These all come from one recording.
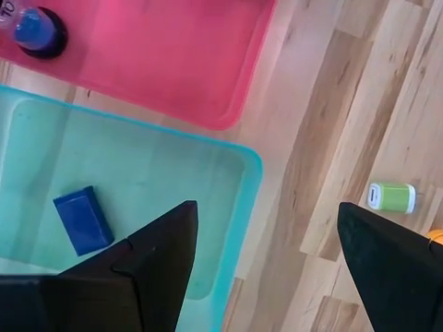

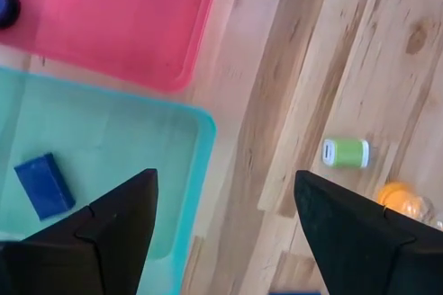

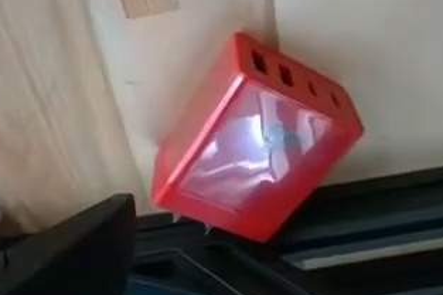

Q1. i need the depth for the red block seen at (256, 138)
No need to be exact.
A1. It's 0.13 m away.

